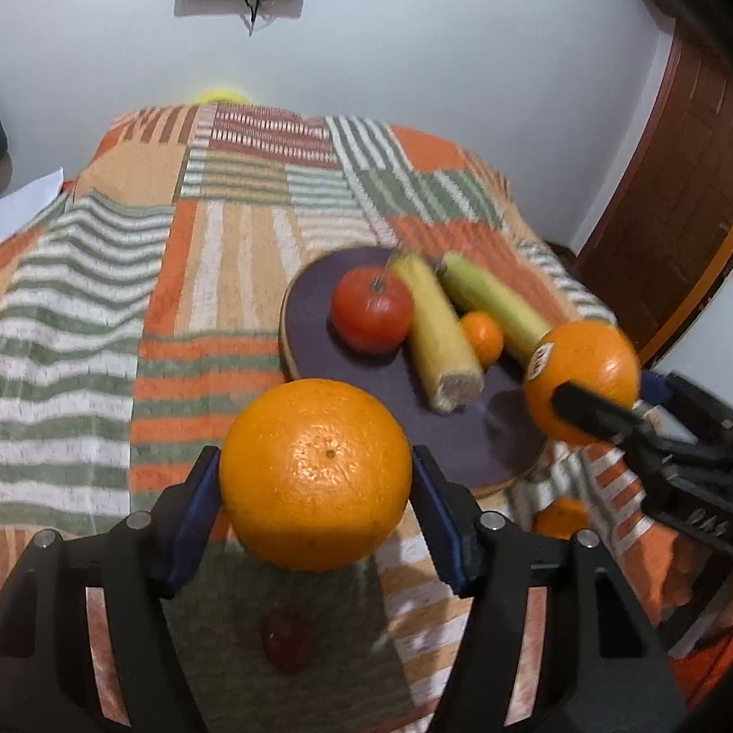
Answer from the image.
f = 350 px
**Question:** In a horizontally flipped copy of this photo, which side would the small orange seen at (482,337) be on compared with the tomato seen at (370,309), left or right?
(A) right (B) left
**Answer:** (B)

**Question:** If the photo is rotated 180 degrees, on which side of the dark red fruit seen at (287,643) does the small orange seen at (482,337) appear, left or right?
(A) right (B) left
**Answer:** (B)

